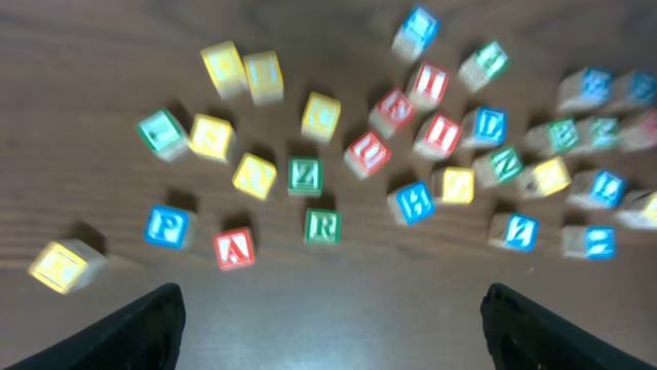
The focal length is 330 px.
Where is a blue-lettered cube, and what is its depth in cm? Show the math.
Position in the image: (169, 225)
Edges: (166, 246), (174, 208)
Span in the image = √((174 - 166)² + (246 - 208)²) = 39 px
Physical span ≈ 3.2 cm
Distance = focal length · physical span / span in the image = 330 · 3.2 / 39 = 27.1 cm
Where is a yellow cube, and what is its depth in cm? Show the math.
Position in the image: (254, 178)
Edges: (237, 168), (272, 184)
Span in the image = √((272 - 237)² + (184 - 168)²) = 38 px
Physical span ≈ 3.4 cm
Distance = focal length · physical span / span in the image = 330 · 3.4 / 38 = 29.5 cm
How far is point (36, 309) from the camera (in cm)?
28.5
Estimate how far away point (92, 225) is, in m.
0.297
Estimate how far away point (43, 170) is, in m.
0.296
